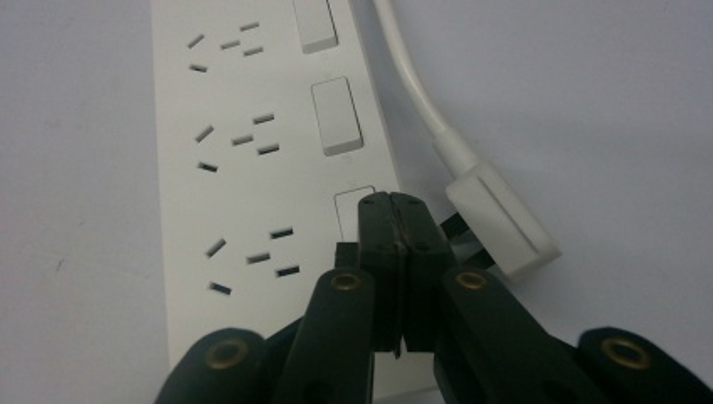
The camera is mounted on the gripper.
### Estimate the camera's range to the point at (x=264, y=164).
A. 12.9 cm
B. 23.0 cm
A

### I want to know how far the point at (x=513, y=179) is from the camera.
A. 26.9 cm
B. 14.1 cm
B

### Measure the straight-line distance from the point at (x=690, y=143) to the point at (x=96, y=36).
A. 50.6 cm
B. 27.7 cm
B

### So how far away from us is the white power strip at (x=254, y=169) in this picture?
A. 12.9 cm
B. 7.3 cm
A

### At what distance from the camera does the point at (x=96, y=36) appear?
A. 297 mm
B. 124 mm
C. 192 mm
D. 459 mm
C

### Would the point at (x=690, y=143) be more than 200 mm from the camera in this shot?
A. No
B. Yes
A

